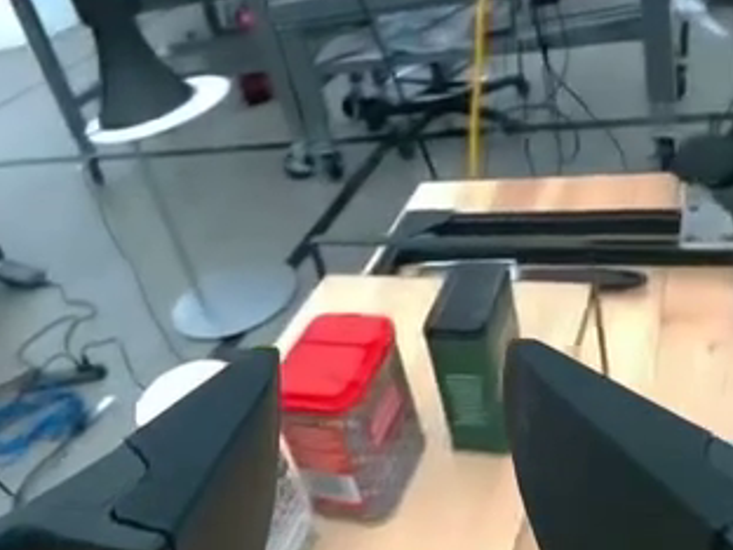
<question>Tell me which of point (308, 273) and point (243, 64) sits nearer to the lens. Answer in JSON.</question>
<answer>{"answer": "point (308, 273)"}</answer>
<question>Estimate how far from the lens point (433, 17) is. [m] A rough figure will do. Answer in JSON.</question>
<answer>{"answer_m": 2.6}</answer>
<question>What's the distance from my viewpoint to point (459, 55) in m? A rough figure will do. Answer in JSON.</question>
<answer>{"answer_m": 2.5}</answer>
<question>camera to point (226, 259) longer than camera to point (574, 407)? Answer in JSON.</question>
<answer>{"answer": true}</answer>
<question>Measure point (243, 64) to point (459, 55), straight line. [m] A rough figure will do. Answer in JSON.</question>
<answer>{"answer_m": 1.1}</answer>
<question>Find the depth of point (360, 222). [m] A rough figure will do. Answer in JSON.</question>
<answer>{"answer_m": 2.6}</answer>
